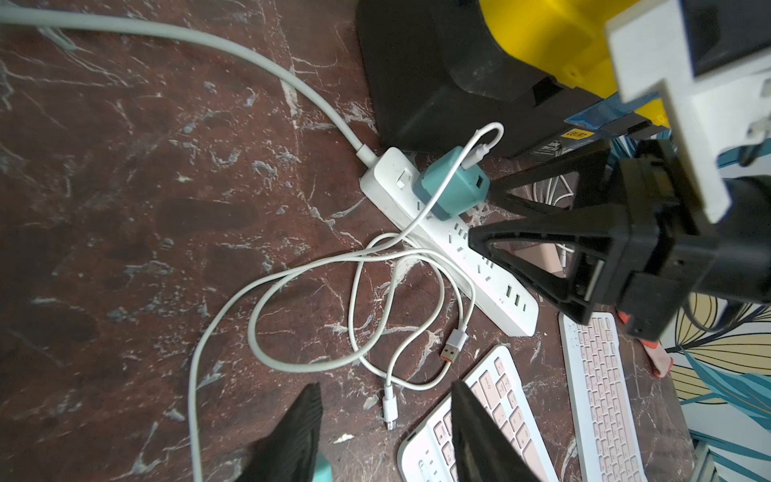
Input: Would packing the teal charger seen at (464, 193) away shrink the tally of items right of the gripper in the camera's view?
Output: Yes.
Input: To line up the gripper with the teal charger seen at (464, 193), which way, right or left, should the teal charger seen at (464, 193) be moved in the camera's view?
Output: Left.
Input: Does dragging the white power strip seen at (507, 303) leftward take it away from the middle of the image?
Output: No.
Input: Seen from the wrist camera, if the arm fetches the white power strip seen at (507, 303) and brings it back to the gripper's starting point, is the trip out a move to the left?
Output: No.
